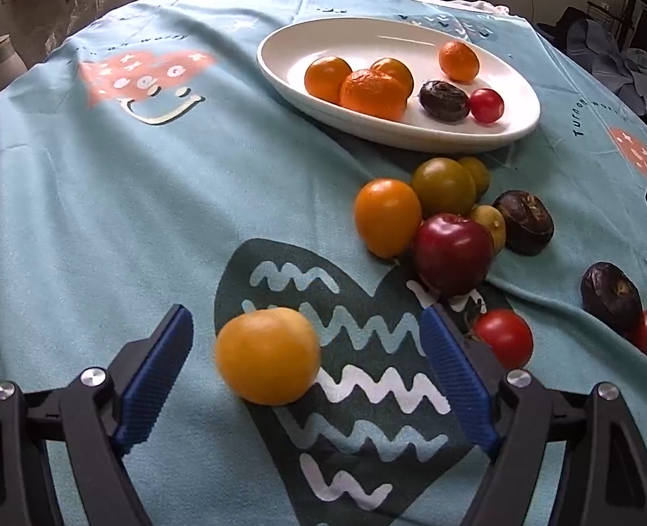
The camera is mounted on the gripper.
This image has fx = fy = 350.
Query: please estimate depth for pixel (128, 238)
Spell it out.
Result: seventeen centimetres
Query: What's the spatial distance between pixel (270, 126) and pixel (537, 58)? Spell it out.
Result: forty-three centimetres
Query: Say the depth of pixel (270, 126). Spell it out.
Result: twenty-three centimetres
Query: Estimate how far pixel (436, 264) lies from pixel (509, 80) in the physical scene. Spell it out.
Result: twenty-six centimetres
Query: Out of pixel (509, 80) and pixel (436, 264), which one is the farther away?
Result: pixel (509, 80)
